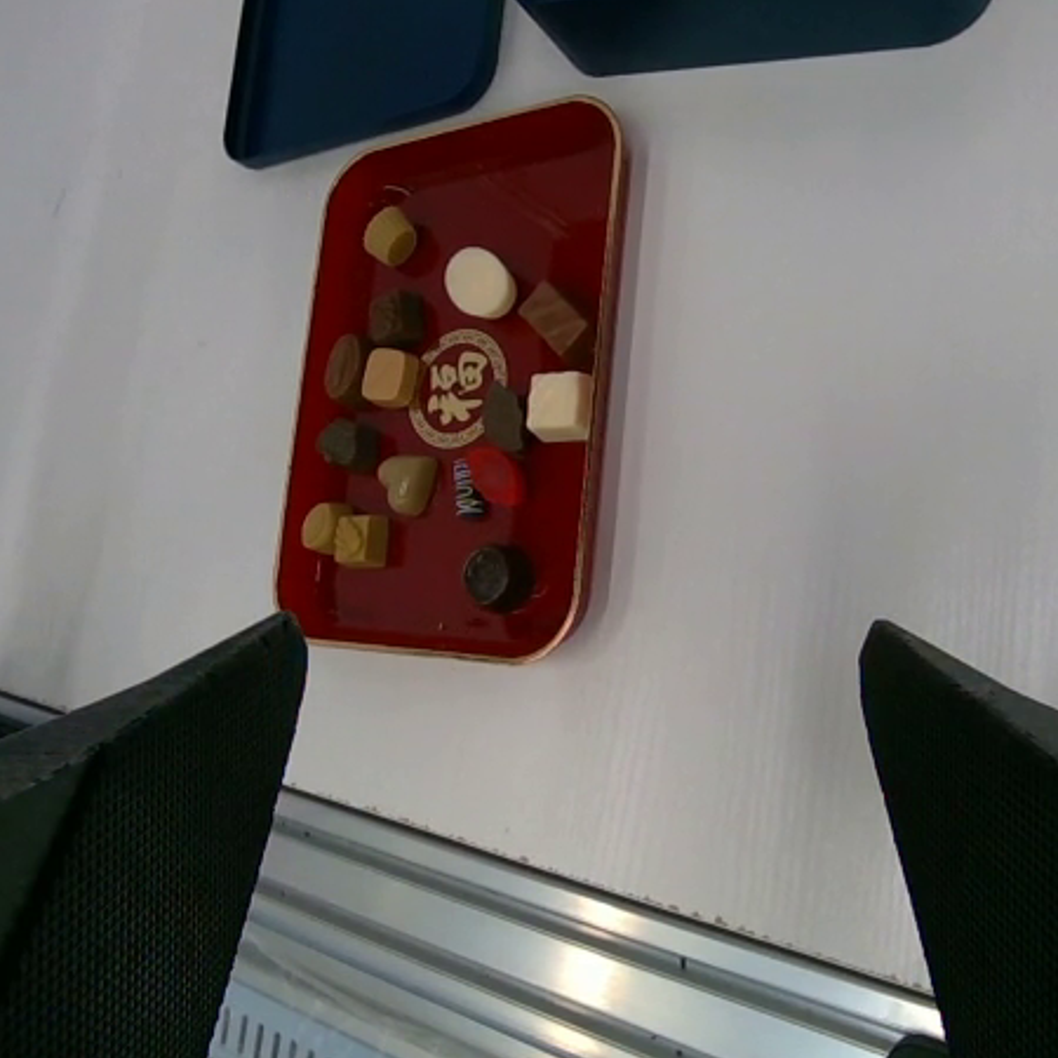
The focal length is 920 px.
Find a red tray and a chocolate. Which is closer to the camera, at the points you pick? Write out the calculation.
Red tray: at (523, 184), depth ≈ 41.7 cm
Chocolate: at (501, 577), depth ≈ 37.1 cm
Comparison: 37.1 < 41.7
Answer: chocolate
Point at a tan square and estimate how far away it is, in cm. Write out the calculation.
Pixel: (391, 377)
Opposite edges: (384, 407), (397, 350)
Size in pixels = √((397 − 384)² + (407 − 350)²) = 58 px
Real size ≈ 2.7 cm
Depth = focal length × real size ÷ size in pixels = 920 × 2.7 ÷ 58 = 42.8 cm
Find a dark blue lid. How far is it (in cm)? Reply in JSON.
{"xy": [349, 55], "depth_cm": 49.3}
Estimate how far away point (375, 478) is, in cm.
43.2
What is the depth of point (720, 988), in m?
0.32
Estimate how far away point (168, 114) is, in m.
0.57
